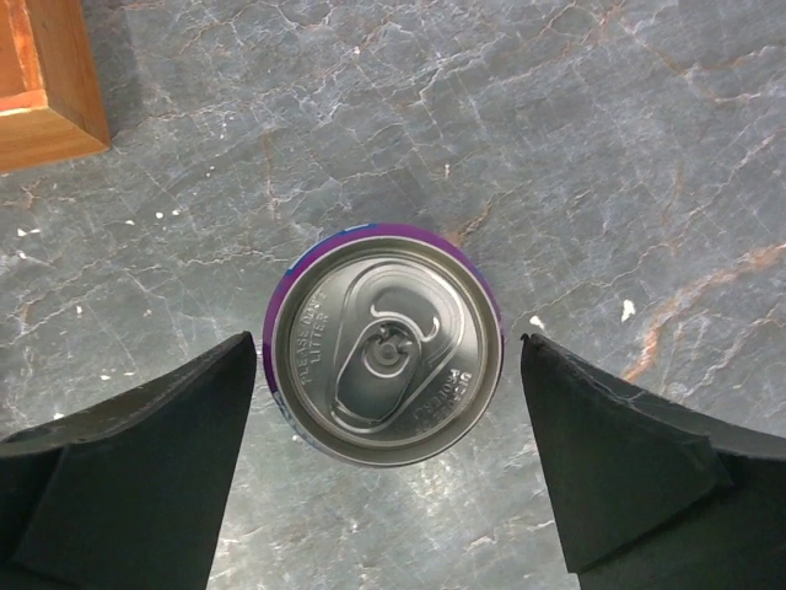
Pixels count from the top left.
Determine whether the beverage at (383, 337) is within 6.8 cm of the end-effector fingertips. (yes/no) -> yes
